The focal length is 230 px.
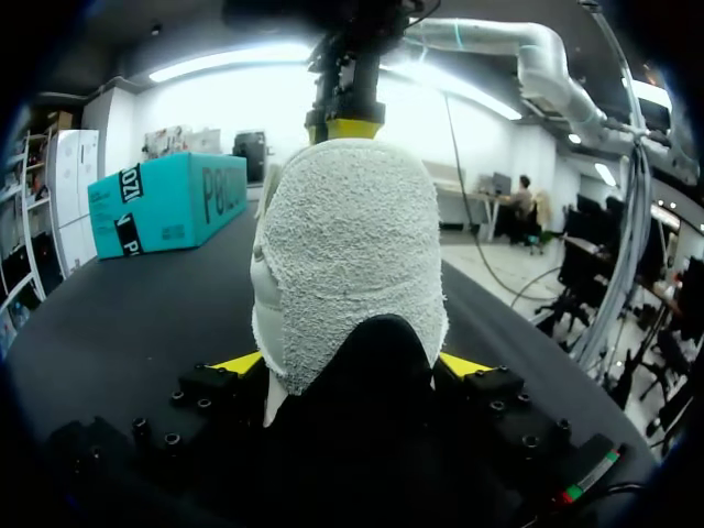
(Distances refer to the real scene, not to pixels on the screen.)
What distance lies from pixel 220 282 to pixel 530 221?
422.7 centimetres

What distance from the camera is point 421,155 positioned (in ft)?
10.23

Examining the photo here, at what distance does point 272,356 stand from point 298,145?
10.067 feet

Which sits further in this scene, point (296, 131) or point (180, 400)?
point (296, 131)

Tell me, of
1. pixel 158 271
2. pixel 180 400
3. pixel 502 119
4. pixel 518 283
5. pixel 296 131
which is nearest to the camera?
pixel 180 400

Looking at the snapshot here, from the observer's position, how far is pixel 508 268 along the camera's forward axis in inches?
92.68

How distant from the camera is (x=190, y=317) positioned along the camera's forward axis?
16.3 centimetres

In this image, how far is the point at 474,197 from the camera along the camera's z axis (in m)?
3.19

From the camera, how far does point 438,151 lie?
3164 mm

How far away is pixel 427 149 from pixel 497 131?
5.977 feet

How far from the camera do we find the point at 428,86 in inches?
105.17

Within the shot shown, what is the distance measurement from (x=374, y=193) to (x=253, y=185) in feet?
8.92

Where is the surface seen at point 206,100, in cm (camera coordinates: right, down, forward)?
(-194.2, -224.1, 198.7)

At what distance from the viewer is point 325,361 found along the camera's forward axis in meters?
0.06

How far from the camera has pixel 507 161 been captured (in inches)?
139.14

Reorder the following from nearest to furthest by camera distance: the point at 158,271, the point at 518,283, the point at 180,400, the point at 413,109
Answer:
the point at 180,400, the point at 158,271, the point at 518,283, the point at 413,109

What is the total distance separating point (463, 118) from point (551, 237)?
270.2 cm

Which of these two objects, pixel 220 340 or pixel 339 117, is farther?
pixel 220 340

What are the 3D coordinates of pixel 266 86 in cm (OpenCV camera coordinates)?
(-111.8, -237.9, 215.6)

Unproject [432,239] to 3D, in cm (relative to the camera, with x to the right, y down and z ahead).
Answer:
(2.3, -0.9, 6.4)

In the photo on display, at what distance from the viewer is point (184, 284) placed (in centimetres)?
21.3

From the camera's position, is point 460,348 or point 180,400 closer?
point 180,400

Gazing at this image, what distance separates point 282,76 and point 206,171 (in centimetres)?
305.5
